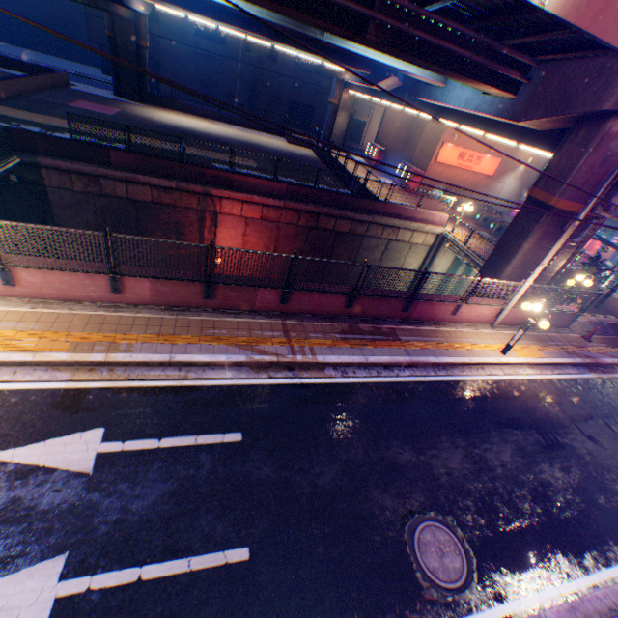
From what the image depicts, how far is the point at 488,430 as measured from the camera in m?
8.78

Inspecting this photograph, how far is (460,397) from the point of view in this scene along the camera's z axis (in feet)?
31.3

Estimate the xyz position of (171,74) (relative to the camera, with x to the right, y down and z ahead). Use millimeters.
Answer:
(-17242, -29342, 38719)

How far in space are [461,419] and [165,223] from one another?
17.6 m

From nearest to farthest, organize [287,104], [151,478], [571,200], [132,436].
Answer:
[151,478]
[132,436]
[571,200]
[287,104]

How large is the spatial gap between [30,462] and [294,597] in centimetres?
508

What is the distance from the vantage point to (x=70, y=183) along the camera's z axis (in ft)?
51.4

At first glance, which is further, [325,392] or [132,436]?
[325,392]

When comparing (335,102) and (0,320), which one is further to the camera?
(335,102)

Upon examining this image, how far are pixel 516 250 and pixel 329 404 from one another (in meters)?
11.0

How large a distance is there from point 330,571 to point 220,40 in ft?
169

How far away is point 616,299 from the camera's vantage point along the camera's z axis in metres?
19.4

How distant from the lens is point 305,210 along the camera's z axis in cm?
1911

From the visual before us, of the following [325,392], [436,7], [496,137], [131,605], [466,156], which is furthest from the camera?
[466,156]

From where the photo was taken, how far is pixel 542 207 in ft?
40.5

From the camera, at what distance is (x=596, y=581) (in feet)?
20.6

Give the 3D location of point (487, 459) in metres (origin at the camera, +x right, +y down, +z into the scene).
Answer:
(4.60, 3.88, 7.98)

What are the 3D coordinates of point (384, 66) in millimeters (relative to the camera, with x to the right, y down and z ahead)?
(4071, -13042, 16594)

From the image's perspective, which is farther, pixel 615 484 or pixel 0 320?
pixel 615 484

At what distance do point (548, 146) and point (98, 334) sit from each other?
17910mm

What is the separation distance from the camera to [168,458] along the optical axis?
6.09 metres

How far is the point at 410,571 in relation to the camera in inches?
221

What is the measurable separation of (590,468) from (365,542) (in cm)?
734
